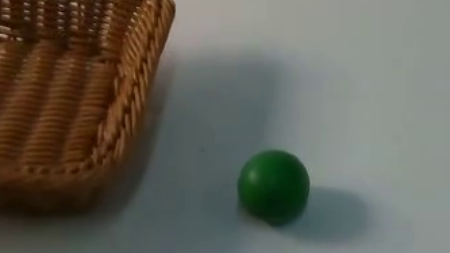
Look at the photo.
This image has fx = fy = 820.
required jaw opening for the green ball: 0.04 meters.
true distance the green ball at x=275, y=179 to the basket at x=38, y=50: 0.24 meters.
depth at the green ball: 0.49 meters.
